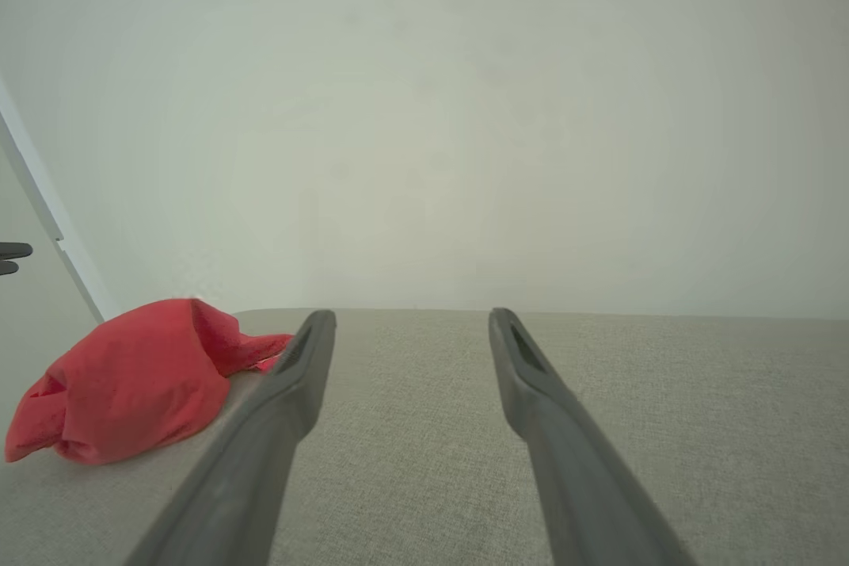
narrower than 240 mm, the garment? True or false?
true
